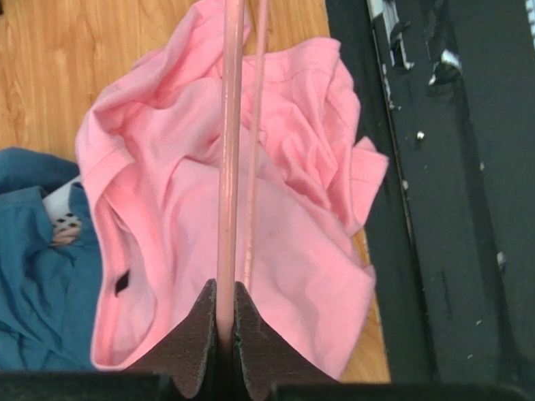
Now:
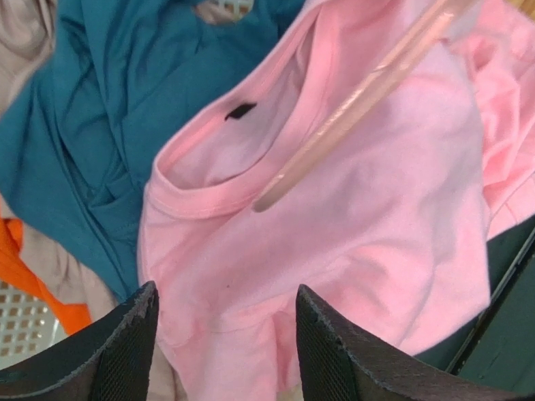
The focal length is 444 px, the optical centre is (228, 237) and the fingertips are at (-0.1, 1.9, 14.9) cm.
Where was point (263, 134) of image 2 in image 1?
[145, 285]
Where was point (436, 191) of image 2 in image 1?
[251, 252]
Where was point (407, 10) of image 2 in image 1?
[150, 159]
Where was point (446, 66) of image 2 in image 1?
[198, 172]
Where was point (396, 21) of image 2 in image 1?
[149, 170]
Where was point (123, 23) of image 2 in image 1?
[14, 296]
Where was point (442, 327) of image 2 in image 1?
[351, 321]
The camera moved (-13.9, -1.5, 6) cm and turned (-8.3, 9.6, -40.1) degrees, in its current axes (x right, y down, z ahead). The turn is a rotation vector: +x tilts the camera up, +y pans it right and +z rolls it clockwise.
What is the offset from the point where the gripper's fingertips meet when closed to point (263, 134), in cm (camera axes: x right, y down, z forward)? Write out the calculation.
Same point in image 1: (145, 285)
Lens distortion: small
Corrected for the turn = (145, 285) rotated by (8.3, -9.6, 40.1) degrees = (80, 132)
Shift in x = 80 - 263 = -183 px
Pixels from centre = 80 - 228 = -148 px
Depth = (focal length * move right - pixels from centre * move ahead) / shift = (444 * (-13.9) - (-148) * 6) / (-183) = (-6171.6 - (-888)) / (-183) = -5283.6 / (-183) = 28.9 cm
Right of the camera = (x - centre x) * depth / focal length = (263 - 228) * 28.9 / 444 = 2.3 cm
Down from the camera = (y - centre y) * depth / focal length = (134 - 237) * 28.9 / 444 = -6.7 cm
Offset = (right, down, depth) - fingertips = (2.3, -6.7, 28.9) - (-0.1, 1.9, 14.9) = (2.4, -8.6, 14.0) cm
Is that point where the fingertips would close? no
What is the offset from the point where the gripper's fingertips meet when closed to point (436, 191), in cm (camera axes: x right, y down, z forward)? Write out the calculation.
Same point in image 1: (251, 252)
Lens distortion: small
Corrected for the turn = (251, 252) rotated by (8.3, -9.6, 40.1) degrees = (189, 179)
Shift in x = 189 - 436 = -247 px
Pixels from centre = 189 - 228 = -39 px
Depth = (focal length * move right - pixels from centre * move ahead) / shift = (444 * (-13.9) - (-39) * 6) / (-247) = (-6171.6 - (-234)) / (-247) = -5937.6 / (-247) = 24.0 cm
Right of the camera = (x - centre x) * depth / focal length = (436 - 228) * 24.0 / 444 = 11.2 cm
Down from the camera = (y - centre y) * depth / focal length = (191 - 237) * 24.0 / 444 = -2.5 cm
Offset = (right, down, depth) - fingertips = (11.2, -2.5, 24.0) - (-0.1, 1.9, 14.9) = (11.3, -4.4, 9.1) cm
Is that point where the fingertips would close? no
